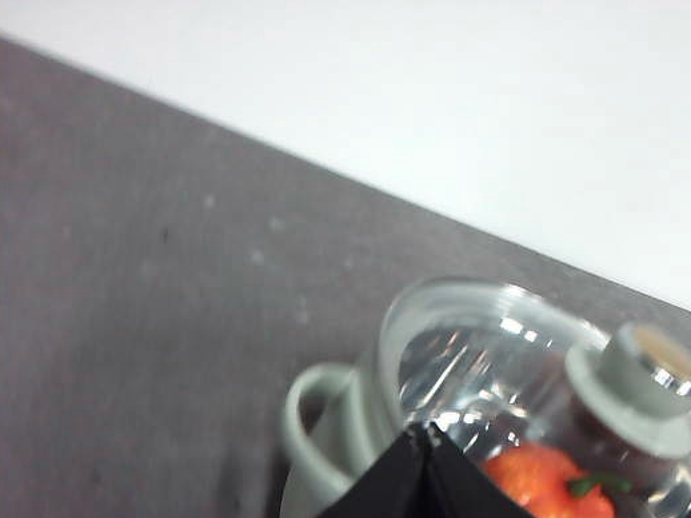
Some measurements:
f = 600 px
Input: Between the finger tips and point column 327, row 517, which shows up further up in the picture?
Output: In the picture, the finger tips appear further up.
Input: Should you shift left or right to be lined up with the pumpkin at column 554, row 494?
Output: My answer: right.
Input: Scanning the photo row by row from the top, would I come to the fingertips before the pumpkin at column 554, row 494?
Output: Yes.
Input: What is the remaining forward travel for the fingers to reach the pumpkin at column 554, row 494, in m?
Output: About 0.137 m, forward only.
